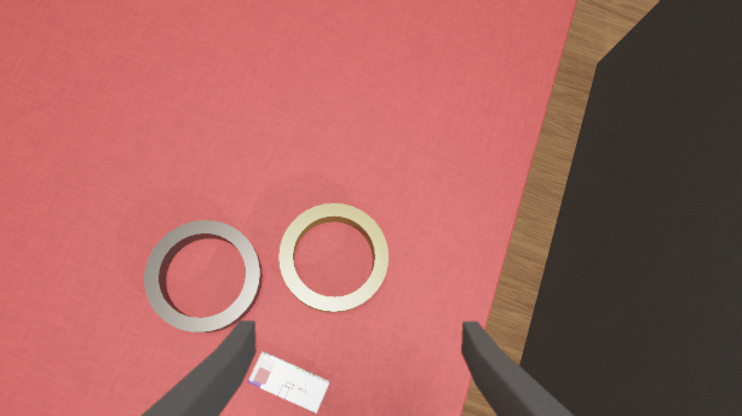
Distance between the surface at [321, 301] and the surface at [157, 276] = 5.8 inches
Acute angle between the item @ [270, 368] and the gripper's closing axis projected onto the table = 23 deg
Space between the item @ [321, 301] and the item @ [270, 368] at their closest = 2.1 inches
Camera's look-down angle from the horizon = 74 deg
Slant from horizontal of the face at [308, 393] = 0 deg
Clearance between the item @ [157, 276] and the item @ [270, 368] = 1.4 inches
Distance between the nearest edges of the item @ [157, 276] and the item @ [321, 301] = 0.7 inches
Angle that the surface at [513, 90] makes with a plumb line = 90 deg
